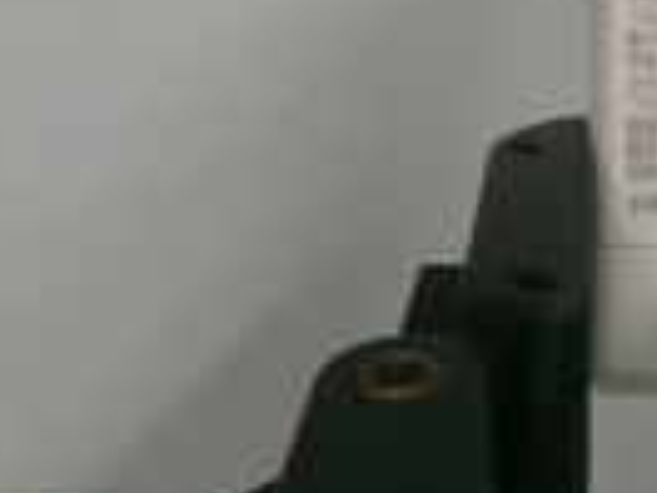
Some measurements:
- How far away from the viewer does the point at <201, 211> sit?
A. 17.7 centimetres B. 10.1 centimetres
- A
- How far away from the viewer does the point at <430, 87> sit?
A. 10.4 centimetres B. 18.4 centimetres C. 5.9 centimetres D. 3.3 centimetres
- B
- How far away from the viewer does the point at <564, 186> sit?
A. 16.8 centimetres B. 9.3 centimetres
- B
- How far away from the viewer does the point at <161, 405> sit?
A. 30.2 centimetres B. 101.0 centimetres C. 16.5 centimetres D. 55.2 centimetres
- C
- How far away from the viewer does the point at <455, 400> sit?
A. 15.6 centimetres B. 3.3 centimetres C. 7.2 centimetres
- C
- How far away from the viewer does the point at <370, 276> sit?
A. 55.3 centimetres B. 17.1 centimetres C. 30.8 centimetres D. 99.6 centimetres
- B
